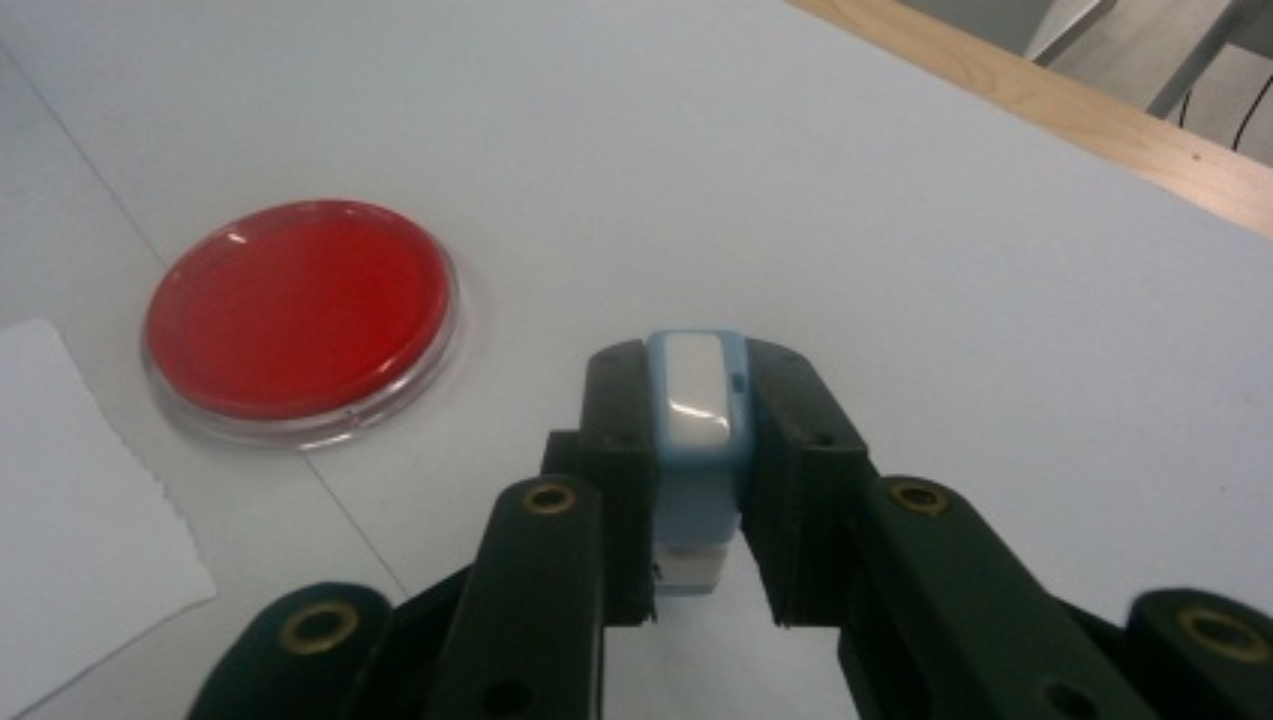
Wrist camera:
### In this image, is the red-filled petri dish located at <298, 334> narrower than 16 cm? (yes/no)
yes

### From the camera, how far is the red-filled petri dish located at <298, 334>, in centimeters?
around 16.8 cm

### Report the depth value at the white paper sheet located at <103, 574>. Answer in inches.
around 5.6 in

